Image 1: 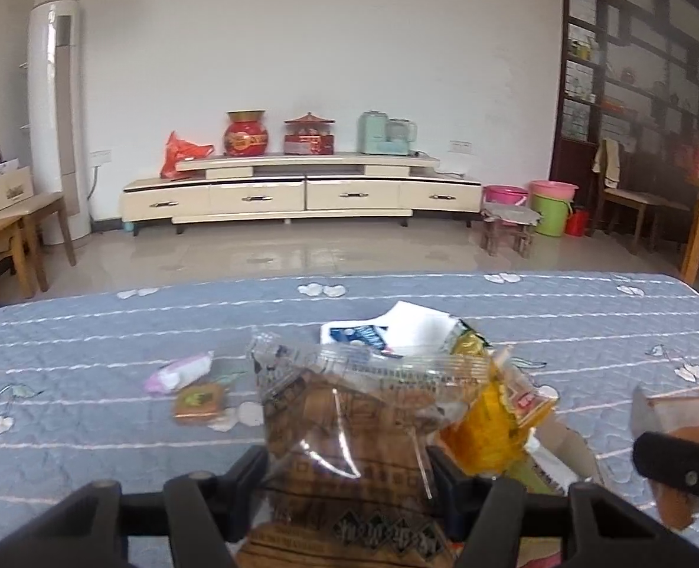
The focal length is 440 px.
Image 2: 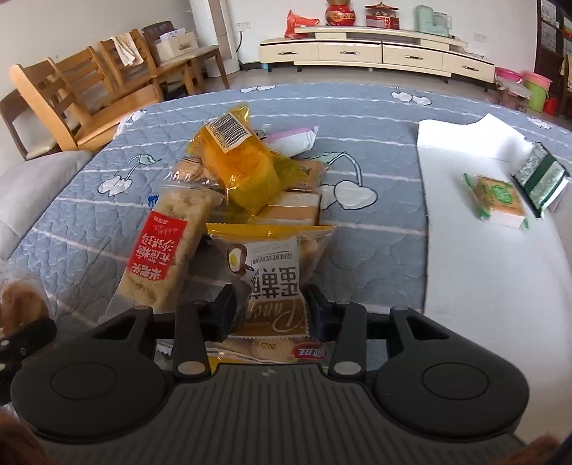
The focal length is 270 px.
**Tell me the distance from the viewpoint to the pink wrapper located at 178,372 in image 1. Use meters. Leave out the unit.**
0.36

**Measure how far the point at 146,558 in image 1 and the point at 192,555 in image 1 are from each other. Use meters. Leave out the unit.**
0.23

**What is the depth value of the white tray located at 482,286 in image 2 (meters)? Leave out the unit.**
0.13

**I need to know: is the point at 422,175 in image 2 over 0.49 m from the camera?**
No.

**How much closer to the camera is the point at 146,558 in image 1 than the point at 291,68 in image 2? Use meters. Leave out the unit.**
2.01

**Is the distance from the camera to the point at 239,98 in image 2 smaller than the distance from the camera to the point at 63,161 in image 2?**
Yes.

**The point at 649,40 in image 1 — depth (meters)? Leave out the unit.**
2.51

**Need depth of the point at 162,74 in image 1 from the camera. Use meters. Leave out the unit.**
2.27

